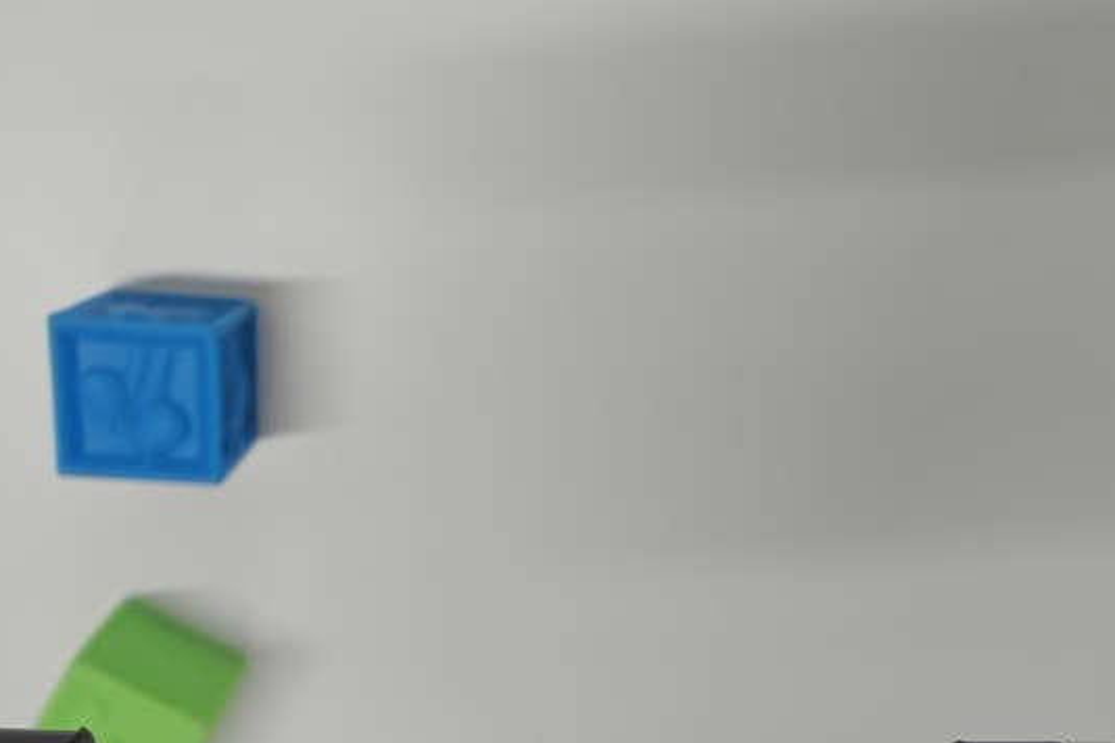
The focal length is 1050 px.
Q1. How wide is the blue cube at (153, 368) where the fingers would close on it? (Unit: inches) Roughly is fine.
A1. Looks like 3in.

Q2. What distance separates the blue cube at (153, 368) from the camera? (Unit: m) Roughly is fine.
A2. Its depth is about 0.35m.

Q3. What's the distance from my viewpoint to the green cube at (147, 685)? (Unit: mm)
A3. The green cube at (147, 685) sits about 385mm away.

